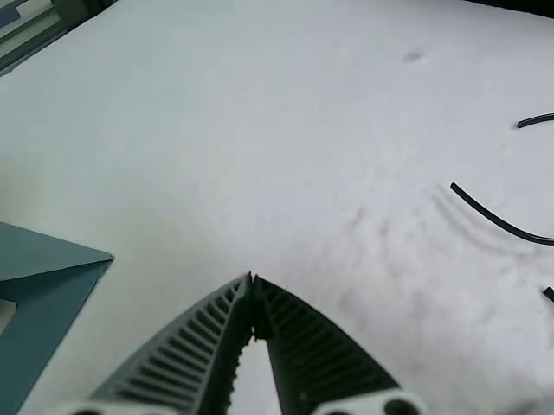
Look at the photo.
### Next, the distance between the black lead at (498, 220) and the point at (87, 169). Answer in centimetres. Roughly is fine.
Roughly 32 cm.

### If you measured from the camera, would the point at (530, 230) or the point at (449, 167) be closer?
The point at (530, 230).

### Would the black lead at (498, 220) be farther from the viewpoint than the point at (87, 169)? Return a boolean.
False

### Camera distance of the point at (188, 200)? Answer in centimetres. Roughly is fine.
Roughly 30 cm.

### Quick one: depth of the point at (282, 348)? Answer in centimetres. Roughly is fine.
Roughly 10 cm.

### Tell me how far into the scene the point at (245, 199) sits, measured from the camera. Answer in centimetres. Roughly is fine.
Roughly 30 cm.

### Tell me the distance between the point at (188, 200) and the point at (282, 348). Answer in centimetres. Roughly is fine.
Roughly 22 cm.

